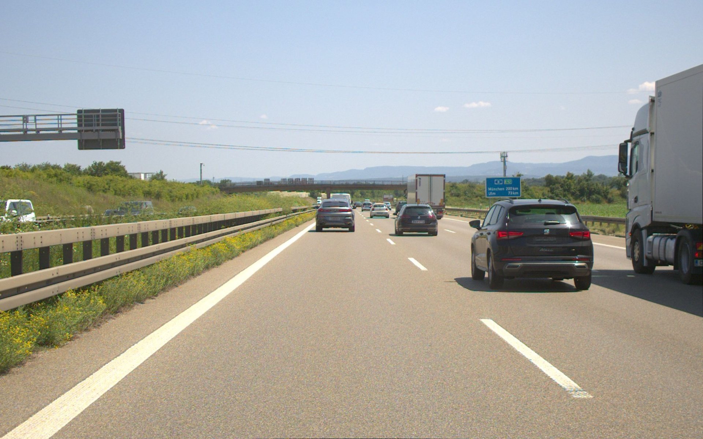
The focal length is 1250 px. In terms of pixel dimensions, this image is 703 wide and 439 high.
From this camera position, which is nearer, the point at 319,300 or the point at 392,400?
the point at 392,400

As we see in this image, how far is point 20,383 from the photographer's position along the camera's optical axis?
35.1ft

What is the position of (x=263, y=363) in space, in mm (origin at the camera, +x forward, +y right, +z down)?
(12060, -823, 1422)

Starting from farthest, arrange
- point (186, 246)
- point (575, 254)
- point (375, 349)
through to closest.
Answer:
1. point (186, 246)
2. point (575, 254)
3. point (375, 349)

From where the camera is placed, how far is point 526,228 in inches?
794

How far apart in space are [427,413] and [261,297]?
36.4ft

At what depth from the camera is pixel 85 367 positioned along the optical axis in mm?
11636

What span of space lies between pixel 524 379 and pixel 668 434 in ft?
8.64

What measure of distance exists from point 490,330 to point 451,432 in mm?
7021

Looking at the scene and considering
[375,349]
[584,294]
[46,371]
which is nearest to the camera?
[46,371]

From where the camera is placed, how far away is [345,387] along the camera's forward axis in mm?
10561

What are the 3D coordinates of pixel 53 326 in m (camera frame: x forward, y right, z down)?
(12.18, -2.87, 1.07)

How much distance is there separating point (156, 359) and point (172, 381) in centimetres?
142

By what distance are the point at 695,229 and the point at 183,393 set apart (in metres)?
17.2

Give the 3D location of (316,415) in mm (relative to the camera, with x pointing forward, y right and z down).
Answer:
(9227, -244, 1462)

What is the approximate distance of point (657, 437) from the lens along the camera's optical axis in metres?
8.44

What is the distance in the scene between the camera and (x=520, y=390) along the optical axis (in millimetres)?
10479

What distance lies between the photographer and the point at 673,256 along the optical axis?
993 inches

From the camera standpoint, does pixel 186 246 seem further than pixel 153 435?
Yes

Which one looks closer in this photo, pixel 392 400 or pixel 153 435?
pixel 153 435

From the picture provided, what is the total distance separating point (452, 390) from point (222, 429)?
8.22 feet

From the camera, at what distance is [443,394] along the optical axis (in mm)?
10282

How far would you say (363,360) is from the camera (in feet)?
40.2
